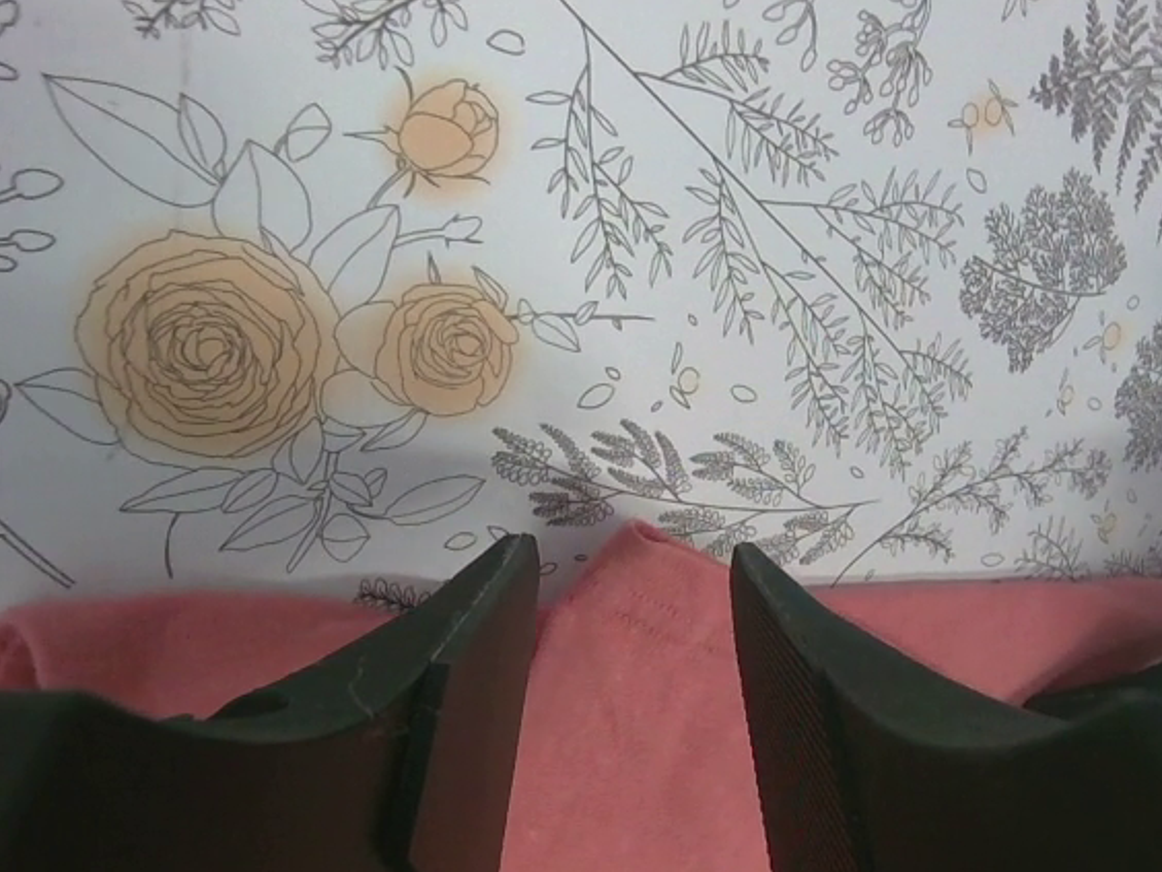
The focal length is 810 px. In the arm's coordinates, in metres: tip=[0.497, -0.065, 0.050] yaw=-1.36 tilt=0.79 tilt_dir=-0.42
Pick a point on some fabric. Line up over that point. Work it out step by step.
Fabric: at (635, 846)
Spot straight below the gripper: (551, 504)
Offset right in the picture: about 0.015 m
Offset up in the picture: about -0.090 m
Picture right, in the arm's axes = (cos(yaw), sin(yaw)) = (cos(-1.36), sin(-1.36)) = (0.209, -0.978)
Picture up, in the arm's axes = (-sin(yaw), cos(yaw)) = (0.978, 0.209)
Move = offset right * picture right + offset up * picture up = 0.015 * (0.209, -0.978) + (-0.090) * (0.978, 0.209) = (-0.085, -0.033) m
Goal = tip + move = (0.497, -0.065) + (-0.085, -0.033) = (0.412, -0.098) m
Length of the move = sqrt((-0.085)^2 + (-0.033)^2) = 0.091 m
Lined up to begin with (within 0.02 m)? 0.091 >= 0.02, so no
